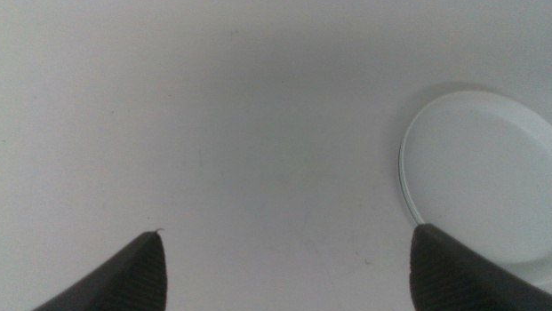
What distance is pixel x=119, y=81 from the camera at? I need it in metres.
Roughly 0.392m.

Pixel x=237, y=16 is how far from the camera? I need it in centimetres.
45.0cm.

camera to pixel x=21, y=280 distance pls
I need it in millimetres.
The camera is 311mm from pixel x=21, y=280.

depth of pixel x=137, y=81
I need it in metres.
Maybe 0.395m.

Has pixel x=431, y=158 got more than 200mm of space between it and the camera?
Yes

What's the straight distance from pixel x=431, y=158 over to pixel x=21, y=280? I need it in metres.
Around 0.379m, point to point.

